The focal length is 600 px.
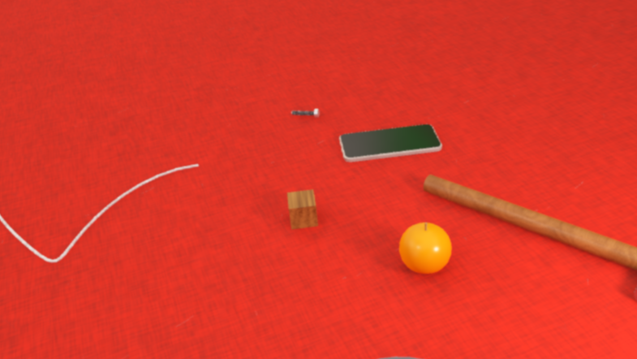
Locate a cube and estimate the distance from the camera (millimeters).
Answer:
(302, 209), 784 millimeters

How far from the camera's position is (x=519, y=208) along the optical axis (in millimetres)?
760

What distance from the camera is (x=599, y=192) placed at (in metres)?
0.81

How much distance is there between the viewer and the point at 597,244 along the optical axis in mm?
702

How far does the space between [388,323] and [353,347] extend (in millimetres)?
49

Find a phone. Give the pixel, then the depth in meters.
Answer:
[389,143], 0.939 meters

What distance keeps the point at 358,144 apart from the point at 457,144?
154mm

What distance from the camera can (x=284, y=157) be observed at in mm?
946

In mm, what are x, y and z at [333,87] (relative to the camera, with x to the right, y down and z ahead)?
(29, -172, 1125)

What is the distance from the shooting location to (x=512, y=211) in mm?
760

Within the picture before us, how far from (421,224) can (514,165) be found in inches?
9.93

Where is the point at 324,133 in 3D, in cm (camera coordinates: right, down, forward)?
(1.1, -7.6, 99.3)

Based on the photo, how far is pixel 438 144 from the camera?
0.92 metres

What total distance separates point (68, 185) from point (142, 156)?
0.12 m

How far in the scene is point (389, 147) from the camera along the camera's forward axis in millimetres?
930

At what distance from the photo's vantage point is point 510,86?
3.523ft

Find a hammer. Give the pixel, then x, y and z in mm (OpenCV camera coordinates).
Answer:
[577,237], at (311, 70, 715)
